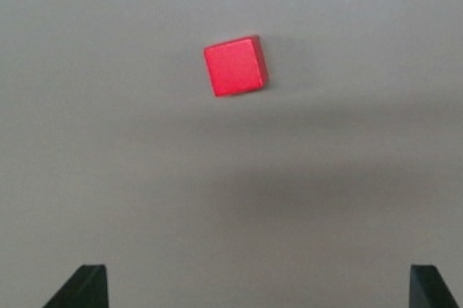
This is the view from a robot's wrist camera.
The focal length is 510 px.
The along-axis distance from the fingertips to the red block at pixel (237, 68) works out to 32.6 cm.
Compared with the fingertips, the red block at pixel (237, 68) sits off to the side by 4.2 cm to the left.
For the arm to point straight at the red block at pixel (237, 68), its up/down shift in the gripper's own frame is 4.9 cm up.
